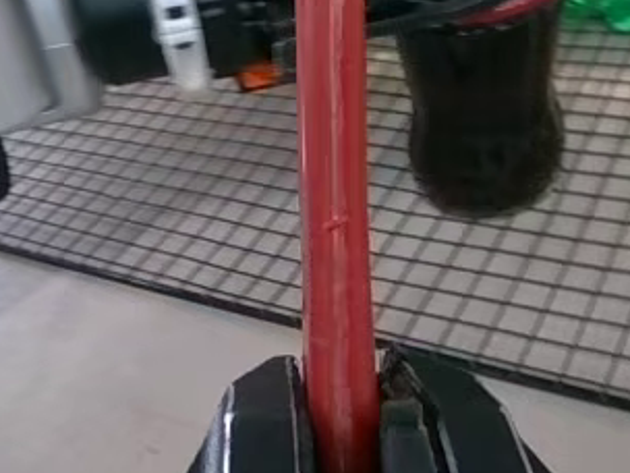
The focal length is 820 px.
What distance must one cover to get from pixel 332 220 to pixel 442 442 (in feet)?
0.081

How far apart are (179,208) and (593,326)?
16.9 cm

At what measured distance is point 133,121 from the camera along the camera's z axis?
0.397 m

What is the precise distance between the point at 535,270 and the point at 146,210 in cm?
15.9

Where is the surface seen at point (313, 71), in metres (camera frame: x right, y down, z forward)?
(0.000, -0.018, 0.090)

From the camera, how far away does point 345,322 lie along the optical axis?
0.265ft

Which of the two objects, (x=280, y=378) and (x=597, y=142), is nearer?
(x=280, y=378)

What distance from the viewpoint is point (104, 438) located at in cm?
25.3

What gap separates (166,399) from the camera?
26.2cm

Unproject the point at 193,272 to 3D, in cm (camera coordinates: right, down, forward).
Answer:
(-4.5, 1.4, 30.6)

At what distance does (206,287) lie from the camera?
11.79 inches

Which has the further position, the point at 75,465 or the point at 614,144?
the point at 614,144

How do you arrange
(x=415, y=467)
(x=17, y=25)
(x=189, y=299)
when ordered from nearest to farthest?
(x=415, y=467), (x=17, y=25), (x=189, y=299)

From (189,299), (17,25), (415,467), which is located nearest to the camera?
(415,467)

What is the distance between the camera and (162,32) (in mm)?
221

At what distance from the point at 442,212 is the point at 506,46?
8.2cm

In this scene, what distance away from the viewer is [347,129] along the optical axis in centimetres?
8.7

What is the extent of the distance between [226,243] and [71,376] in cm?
7.9

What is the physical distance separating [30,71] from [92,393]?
0.107 m

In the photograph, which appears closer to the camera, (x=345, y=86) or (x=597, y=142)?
(x=345, y=86)

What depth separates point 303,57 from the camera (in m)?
0.092

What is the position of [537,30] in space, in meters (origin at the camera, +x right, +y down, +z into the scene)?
(0.063, -0.058, 0.243)

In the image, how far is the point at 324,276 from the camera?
0.083m
